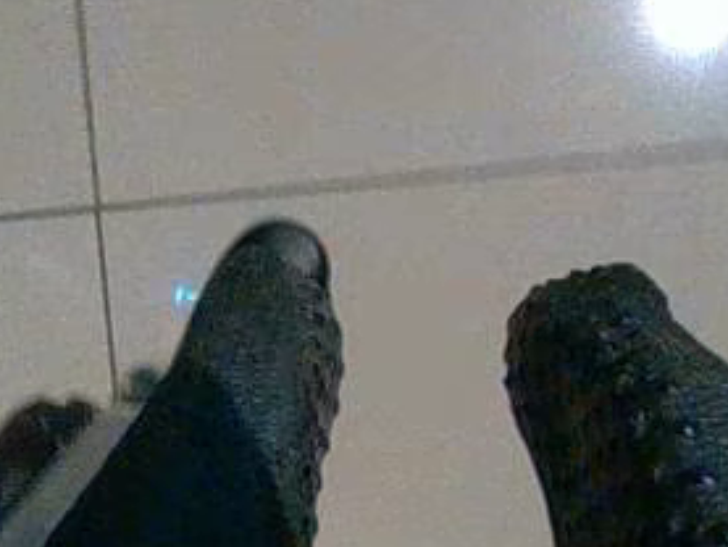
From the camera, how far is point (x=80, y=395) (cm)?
approximately 63.3 centimetres
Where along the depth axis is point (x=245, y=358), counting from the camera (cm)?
approximately 7.7 centimetres
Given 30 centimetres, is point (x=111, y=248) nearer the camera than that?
no
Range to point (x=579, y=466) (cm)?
approximately 8.4 centimetres
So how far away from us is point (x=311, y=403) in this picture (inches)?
approximately 3.0 inches
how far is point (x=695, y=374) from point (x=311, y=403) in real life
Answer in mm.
approximately 28 millimetres
